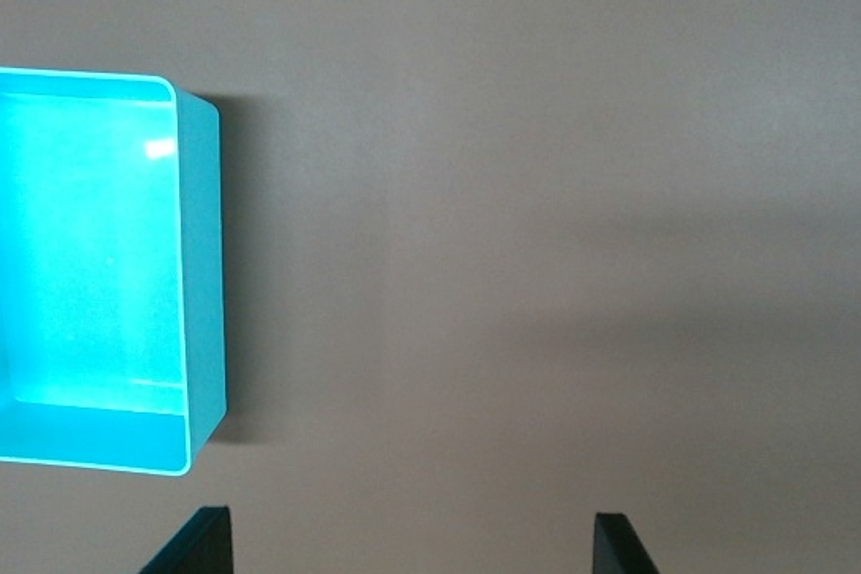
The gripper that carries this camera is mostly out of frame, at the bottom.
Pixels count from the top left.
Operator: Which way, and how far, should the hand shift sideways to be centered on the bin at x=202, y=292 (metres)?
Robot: 0.203 metres left
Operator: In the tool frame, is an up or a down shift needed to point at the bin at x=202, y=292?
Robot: up
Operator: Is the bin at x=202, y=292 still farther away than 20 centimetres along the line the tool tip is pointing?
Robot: yes
